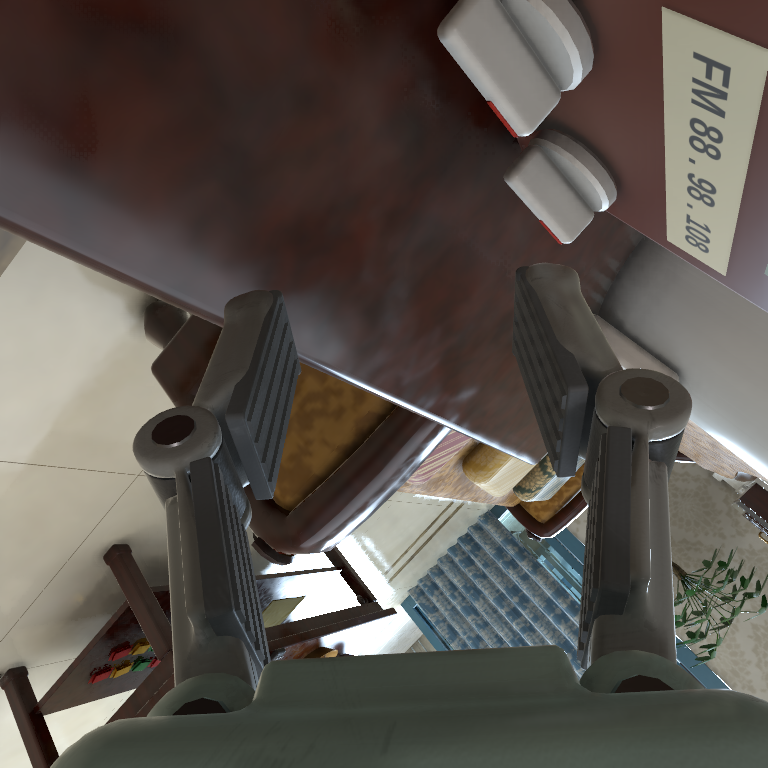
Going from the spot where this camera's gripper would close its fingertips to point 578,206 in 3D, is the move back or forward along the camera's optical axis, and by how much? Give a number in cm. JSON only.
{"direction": "forward", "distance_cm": 8.2}

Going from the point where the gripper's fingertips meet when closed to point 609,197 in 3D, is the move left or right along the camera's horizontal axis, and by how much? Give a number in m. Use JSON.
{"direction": "right", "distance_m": 0.075}

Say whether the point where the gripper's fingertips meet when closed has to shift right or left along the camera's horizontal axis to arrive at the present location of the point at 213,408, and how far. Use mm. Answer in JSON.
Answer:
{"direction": "left", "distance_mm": 36}

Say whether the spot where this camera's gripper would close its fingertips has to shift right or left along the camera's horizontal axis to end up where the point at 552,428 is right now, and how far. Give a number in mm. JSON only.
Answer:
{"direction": "right", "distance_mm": 28}

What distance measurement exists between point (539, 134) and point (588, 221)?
0.037 meters

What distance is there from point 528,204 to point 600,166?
0.027m

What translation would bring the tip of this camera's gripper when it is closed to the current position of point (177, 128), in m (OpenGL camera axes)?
(-0.060, 0.061, -0.024)

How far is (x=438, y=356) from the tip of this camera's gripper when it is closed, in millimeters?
216

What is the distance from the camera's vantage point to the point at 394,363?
322mm

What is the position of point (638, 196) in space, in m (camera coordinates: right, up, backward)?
(0.088, 0.065, -0.204)

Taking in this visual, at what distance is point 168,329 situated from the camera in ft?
3.803

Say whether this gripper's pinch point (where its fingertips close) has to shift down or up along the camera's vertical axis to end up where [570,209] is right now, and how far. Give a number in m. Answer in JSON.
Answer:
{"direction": "up", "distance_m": 0.057}

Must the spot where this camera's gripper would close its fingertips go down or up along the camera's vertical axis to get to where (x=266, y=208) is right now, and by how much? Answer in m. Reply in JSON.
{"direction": "up", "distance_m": 0.051}

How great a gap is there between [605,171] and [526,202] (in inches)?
1.12

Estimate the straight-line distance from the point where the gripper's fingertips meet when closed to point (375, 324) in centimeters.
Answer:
15.0

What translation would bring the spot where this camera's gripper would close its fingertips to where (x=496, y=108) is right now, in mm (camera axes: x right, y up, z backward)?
(26, 67, -25)

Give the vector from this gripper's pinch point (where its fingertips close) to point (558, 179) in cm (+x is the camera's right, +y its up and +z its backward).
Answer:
(5.8, 6.6, -7.6)

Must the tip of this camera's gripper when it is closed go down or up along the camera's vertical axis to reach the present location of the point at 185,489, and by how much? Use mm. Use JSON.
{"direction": "down", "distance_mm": 25}

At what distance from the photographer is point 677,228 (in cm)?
20.2

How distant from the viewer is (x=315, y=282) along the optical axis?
0.777ft
